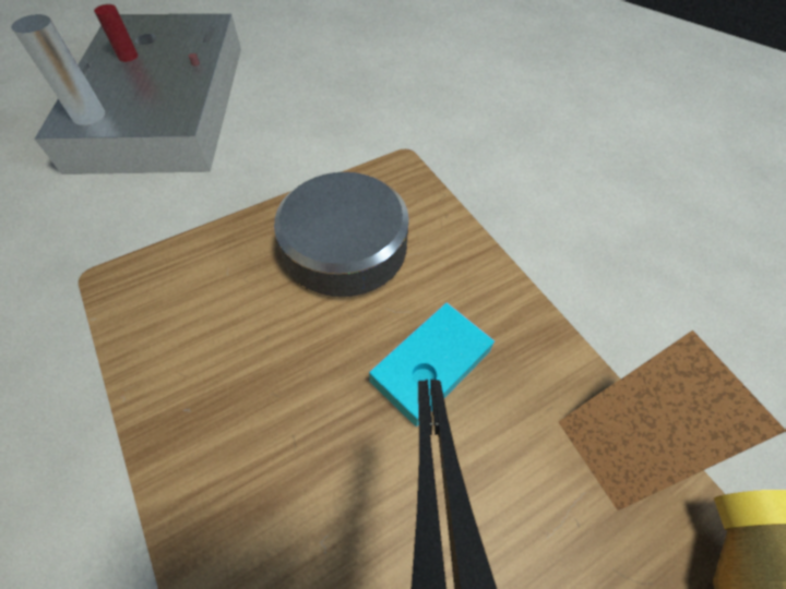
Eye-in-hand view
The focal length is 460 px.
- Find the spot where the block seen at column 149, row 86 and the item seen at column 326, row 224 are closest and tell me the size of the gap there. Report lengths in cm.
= 9
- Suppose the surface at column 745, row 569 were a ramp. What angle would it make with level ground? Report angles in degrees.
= 71
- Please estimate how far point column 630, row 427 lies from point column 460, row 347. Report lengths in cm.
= 9
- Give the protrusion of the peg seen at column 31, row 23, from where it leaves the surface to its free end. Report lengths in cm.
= 7
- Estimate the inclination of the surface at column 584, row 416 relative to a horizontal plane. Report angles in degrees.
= 58
